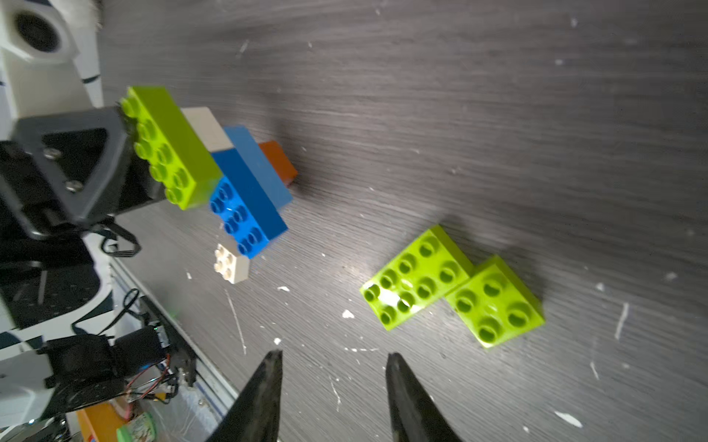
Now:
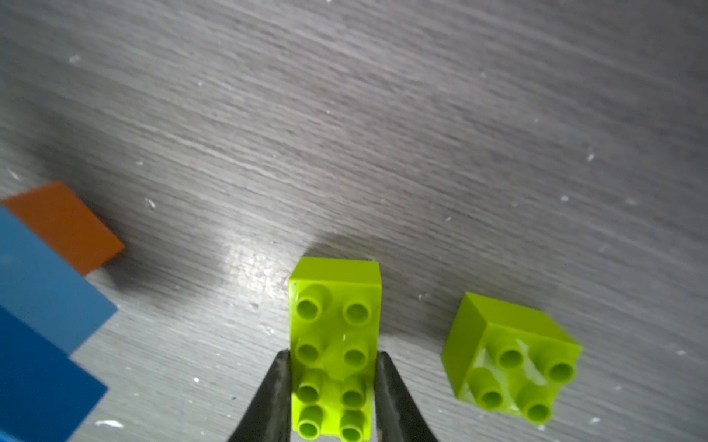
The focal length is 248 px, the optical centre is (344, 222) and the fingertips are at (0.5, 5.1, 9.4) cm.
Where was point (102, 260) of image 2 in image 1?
[289, 177]
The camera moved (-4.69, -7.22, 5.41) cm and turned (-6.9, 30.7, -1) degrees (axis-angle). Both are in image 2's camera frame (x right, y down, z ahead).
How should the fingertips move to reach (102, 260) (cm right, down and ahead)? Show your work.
Match in image 1: (289, 177)
Lens distortion: small
Without the rotation = (289, 177) rotated by (6.9, -30.7, 1) degrees = (106, 120)
Shift in y = 120 - 260 = -140 px
Pixels from centre = 120 - 222 = -102 px
Depth = (focal length · move down - pixels from centre · move ahead) / shift = (248 · (-7.22) - (-102) · 5.41) / (-140) = (-1790.56 - (-551.82)) / (-140) = -1238.74 / (-140) = 8.8 cm
Right of the camera = (x - centre x) · depth / focal length = (102 - 344) · 8.8 / 248 = -8.6 cm
Down from the camera = (y - centre y) · depth / focal length = (260 - 222) · 8.8 / 248 = 1.3 cm
Offset = (right, down, depth) - fingertips = (-8.6, 1.3, 8.8) - (0.5, 5.1, 9.4) = (-9.1, -3.8, -0.6) cm
Would the fingertips close on that exact spot? no
